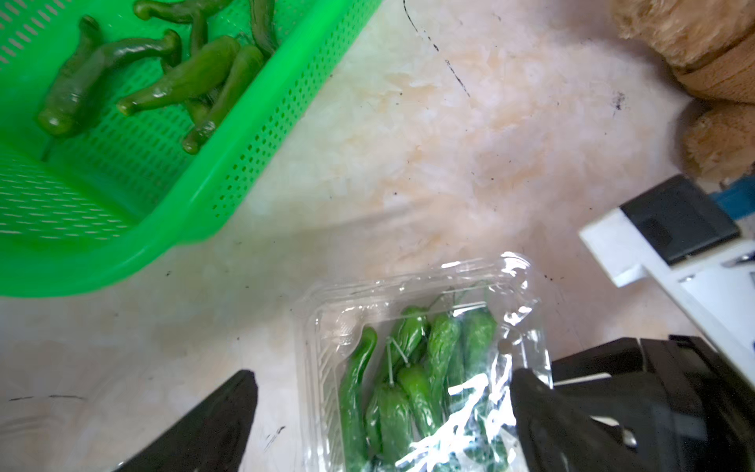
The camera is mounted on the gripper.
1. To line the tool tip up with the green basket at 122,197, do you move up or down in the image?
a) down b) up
b
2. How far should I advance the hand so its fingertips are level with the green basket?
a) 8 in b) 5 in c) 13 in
b
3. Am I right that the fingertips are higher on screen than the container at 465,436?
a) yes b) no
a
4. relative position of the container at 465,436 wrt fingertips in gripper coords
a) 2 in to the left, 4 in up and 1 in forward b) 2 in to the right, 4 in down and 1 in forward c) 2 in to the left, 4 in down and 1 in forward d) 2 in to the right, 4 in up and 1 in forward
b
